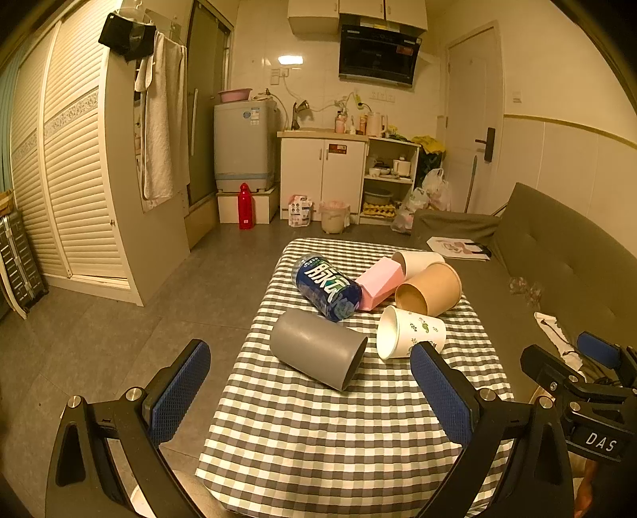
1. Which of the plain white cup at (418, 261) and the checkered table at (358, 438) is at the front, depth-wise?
The checkered table.
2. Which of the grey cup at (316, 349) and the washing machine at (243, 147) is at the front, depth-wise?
The grey cup.
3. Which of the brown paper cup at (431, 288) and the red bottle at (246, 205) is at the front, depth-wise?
The brown paper cup.
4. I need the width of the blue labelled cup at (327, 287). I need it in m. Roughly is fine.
I'd put it at 0.06 m.
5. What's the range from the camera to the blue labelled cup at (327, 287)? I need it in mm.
Somewhere near 349 mm.
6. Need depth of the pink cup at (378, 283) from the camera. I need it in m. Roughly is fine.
0.38 m, roughly.
